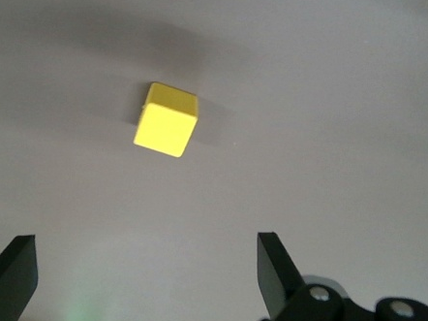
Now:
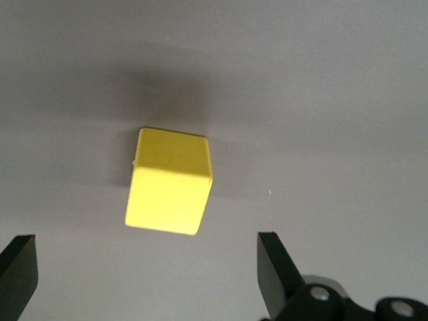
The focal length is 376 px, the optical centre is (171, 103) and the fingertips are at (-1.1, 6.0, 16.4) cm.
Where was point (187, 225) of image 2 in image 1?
[175, 150]
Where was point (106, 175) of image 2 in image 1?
[120, 113]
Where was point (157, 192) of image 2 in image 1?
[158, 122]
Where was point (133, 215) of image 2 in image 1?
[139, 137]
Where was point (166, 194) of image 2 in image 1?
[164, 124]
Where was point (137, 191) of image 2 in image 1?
[145, 118]
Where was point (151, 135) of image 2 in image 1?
[158, 86]
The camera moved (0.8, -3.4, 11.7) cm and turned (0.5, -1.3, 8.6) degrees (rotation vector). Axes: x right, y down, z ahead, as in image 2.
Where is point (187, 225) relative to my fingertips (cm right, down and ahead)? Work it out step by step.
Same point in image 1: (175, 150)
Lens distortion: small
Without the rotation = (175, 150) rotated by (-0.5, 1.3, -8.6) degrees = (191, 152)
Shift in y = 152 - 225 = -73 px
Pixels from centre = 152 - 103 = 49 px
Depth = (focal length * move down - pixels from centre * move ahead) / shift = (376 * (-3.4) - 49 * 11.7) / (-73) = (-1278.4 - 573.3) / (-73) = -1851.7 / (-73) = 25.4 cm
Right of the camera = (x - centre x) * depth / focal length = (187 - 171) * 25.4 / 376 = 1.1 cm
Down from the camera = (y - centre y) * depth / focal length = (225 - 103) * 25.4 / 376 = 8.2 cm
From the fingertips = (right, down, depth) - fingertips = (1.1, 8.2, 25.4) - (-1.1, 6.0, 16.4) = (2.2, 2.2, 9.0) cm
Is that point where the fingertips would close? no
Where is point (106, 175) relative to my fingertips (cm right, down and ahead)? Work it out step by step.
Same point in image 1: (120, 113)
Lens distortion: small
Without the rotation = (120, 113) rotated by (-0.5, 1.3, -8.6) degrees = (131, 123)
Shift in y = 123 - 175 = -52 px
Pixels from centre = 123 - 103 = 20 px
Depth = (focal length * move down - pixels from centre * move ahead) / shift = (376 * (-3.4) - 20 * 11.7) / (-52) = (-1278.4 - 234) / (-52) = -1512.4 / (-52) = 29.1 cm
Right of the camera = (x - centre x) * depth / focal length = (106 - 171) * 29.1 / 376 = -5.0 cm
Down from the camera = (y - centre y) * depth / focal length = (175 - 103) * 29.1 / 376 = 5.6 cm
From the fingertips = (right, down, depth) - fingertips = (-5.0, 5.6, 29.1) - (-1.1, 6.0, 16.4) = (-3.9, -0.4, 12.7) cm
Is that point where the fingertips would close? no
